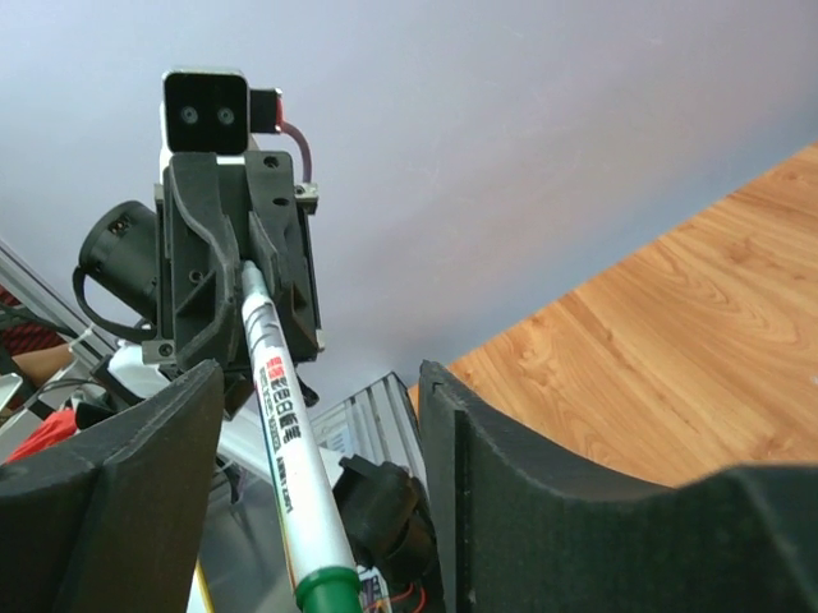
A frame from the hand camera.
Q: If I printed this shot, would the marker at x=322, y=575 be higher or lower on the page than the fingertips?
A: lower
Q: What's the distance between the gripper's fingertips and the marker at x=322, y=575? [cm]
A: about 6.8 centimeters
